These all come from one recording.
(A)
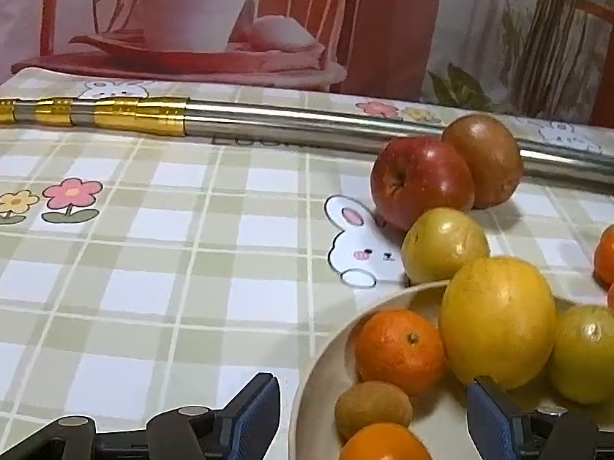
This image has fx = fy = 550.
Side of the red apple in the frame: right.
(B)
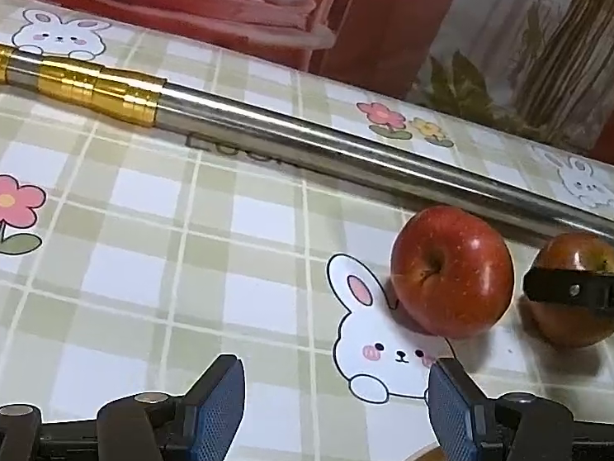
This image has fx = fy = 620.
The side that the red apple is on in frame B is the right.
